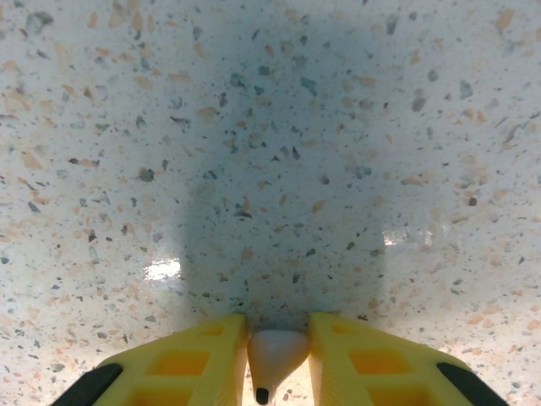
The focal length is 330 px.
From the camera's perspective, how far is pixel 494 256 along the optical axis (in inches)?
3.22

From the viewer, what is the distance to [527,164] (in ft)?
0.241

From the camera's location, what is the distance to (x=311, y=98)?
0.230 feet

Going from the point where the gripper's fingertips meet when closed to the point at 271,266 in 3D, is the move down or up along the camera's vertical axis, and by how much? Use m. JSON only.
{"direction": "up", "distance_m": 0.019}

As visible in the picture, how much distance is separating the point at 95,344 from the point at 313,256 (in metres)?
0.069

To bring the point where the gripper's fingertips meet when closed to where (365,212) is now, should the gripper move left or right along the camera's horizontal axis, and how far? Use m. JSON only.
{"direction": "right", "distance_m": 0.021}

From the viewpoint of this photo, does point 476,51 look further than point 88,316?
No

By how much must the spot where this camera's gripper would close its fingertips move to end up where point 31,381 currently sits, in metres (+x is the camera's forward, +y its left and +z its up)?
(0.009, 0.076, -0.020)

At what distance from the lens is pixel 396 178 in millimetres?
76

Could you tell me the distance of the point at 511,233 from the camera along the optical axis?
0.261 feet

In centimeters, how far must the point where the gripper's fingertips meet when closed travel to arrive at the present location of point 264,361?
1.0

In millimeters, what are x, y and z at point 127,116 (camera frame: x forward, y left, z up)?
(73, 32, 20)

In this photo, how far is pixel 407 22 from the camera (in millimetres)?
65

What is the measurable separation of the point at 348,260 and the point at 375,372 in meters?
0.026

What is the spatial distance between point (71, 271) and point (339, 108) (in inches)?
3.13

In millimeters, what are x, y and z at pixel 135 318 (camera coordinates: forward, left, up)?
(92, 38, -31)

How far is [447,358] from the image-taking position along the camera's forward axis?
65 mm

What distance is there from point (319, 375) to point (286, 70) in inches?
2.63

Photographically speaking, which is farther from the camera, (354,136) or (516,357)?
(516,357)

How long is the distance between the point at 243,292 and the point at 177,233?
0.077 ft

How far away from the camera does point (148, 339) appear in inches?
3.72

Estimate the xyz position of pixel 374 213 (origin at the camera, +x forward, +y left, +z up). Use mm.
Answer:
(79, -25, -2)

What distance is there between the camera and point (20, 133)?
0.245 feet

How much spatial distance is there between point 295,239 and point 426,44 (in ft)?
0.166

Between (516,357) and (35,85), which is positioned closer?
(35,85)
